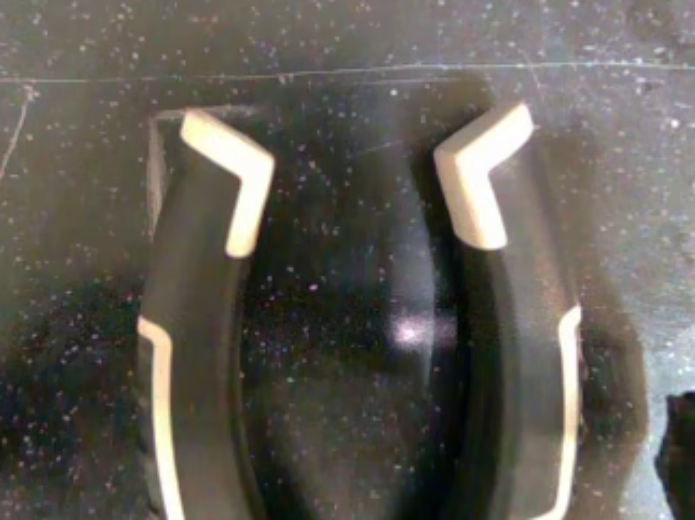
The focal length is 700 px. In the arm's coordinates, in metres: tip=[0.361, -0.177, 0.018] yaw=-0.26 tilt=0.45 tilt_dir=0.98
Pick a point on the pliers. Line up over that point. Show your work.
Pliers: pixel (512, 477)
Spot straight below the gripper: (308, 433)
Offset right in the picture ≈ 0.024 m
Offset up in the picture ≈ -0.001 m
Picture right, in the arm's axes = (cos(yaw), sin(yaw)) = (cos(-0.26), sin(-0.26)) = (0.966, -0.257)
Picture up, in the arm's axes = (-sin(yaw), cos(yaw)) = (0.257, 0.966)
Move = offset right × picture right + offset up × picture up = 0.024 × (0.966, -0.257) + (-0.001) × (0.257, 0.966) = (0.023, -0.007) m
New position = tip + move = (0.361, -0.177) + (0.023, -0.007) = (0.384, -0.184) m
Length of the move = √(0.023² + (-0.007)²) = 0.024 m
Lined up already (within 0.02 m)? 0.024 ≥ 0.02, so no
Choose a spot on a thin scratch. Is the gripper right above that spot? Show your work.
Thin scratch: pixel (29, 93)
Spot straight below the gripper: (308, 433)
Offset right in the picture ≈ -0.039 m
Offset up in the picture ≈ 0.048 m
Picture right, in the arm's axes = (cos(yaw), sin(yaw)) = (cos(-0.26), sin(-0.26)) = (0.966, -0.257)
Picture up, in the arm's axes = (-sin(yaw), cos(yaw)) = (0.257, 0.966)
Move = offset right × picture right + offset up × picture up = -0.039 × (0.966, -0.257) + 0.048 × (0.257, 0.966) = (-0.025, 0.056) m
New position = tip + move = (0.361, -0.177) + (-0.025, 0.056) = (0.336, -0.121) m
Length of the move = √((-0.025)² + 0.056²) = 0.061 m
Lined up (within 0.02 m)? 0.061 ≥ 0.02, so no
